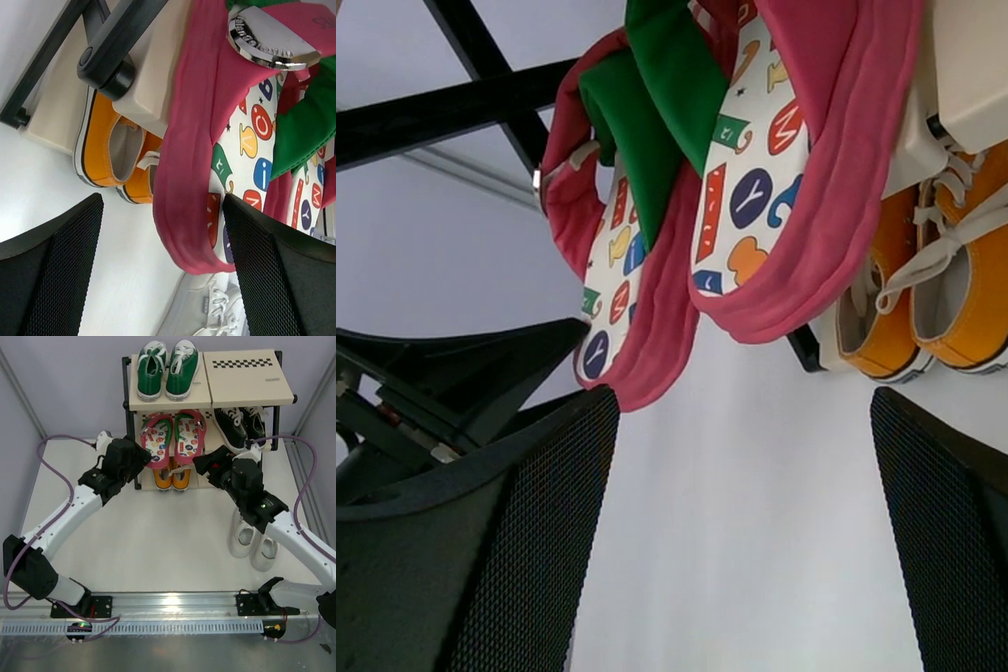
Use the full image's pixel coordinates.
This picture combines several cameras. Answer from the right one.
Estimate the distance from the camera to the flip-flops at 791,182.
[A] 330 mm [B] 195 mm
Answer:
[B]
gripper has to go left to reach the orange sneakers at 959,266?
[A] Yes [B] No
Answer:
[B]
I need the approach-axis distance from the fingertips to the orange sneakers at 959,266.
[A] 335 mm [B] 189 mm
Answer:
[B]
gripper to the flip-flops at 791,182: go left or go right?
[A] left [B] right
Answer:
[B]
